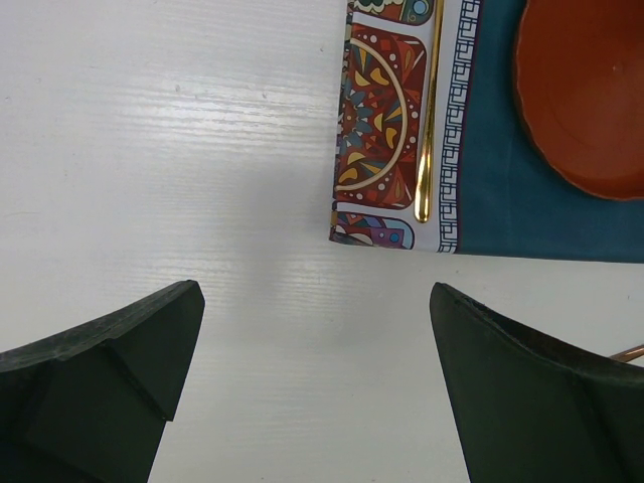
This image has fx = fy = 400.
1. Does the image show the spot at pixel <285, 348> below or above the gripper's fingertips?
below
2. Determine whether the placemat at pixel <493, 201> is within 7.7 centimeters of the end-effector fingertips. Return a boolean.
false
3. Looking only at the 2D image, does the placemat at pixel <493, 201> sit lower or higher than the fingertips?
higher
